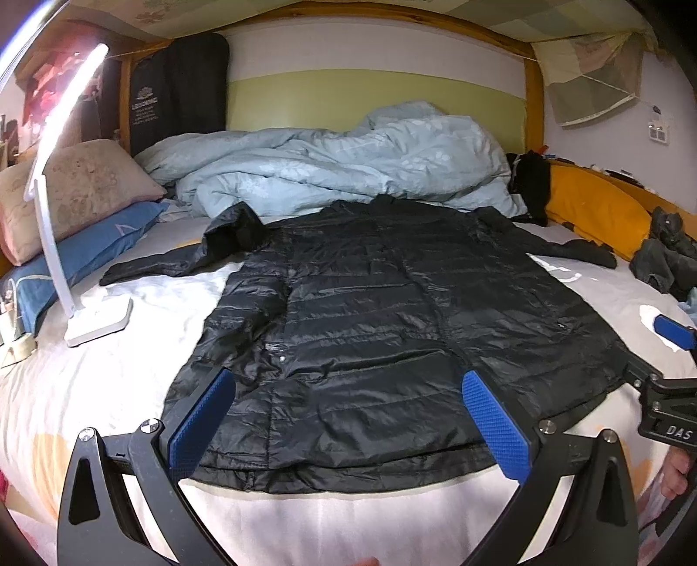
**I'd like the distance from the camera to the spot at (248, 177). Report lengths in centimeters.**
68.5 cm

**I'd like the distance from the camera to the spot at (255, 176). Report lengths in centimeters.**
68.7 cm

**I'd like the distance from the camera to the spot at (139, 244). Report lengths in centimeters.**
61.5 cm

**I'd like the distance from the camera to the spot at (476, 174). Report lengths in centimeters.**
71.1 cm

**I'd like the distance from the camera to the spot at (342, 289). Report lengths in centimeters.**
34.8 cm

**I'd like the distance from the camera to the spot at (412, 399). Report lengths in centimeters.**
19.4 cm

